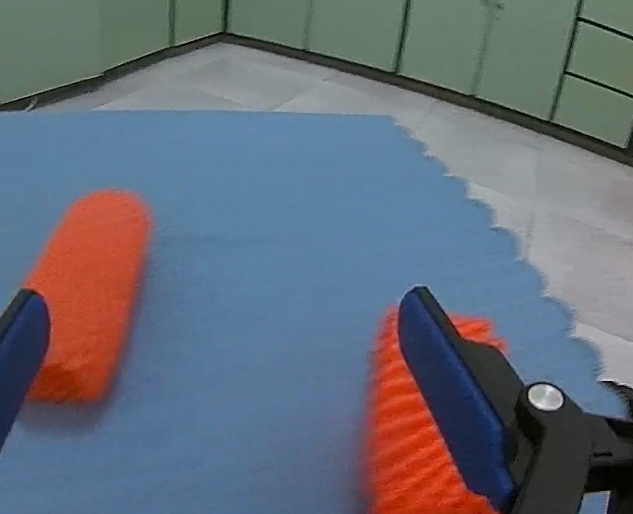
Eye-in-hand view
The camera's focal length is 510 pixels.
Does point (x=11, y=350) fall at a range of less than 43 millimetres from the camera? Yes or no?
no

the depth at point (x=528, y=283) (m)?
approximately 0.324 metres

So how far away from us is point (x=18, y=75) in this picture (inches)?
approximately 55.1 inches

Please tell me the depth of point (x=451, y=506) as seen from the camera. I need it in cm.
approximately 16.9 centimetres

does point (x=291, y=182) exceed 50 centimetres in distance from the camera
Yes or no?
no

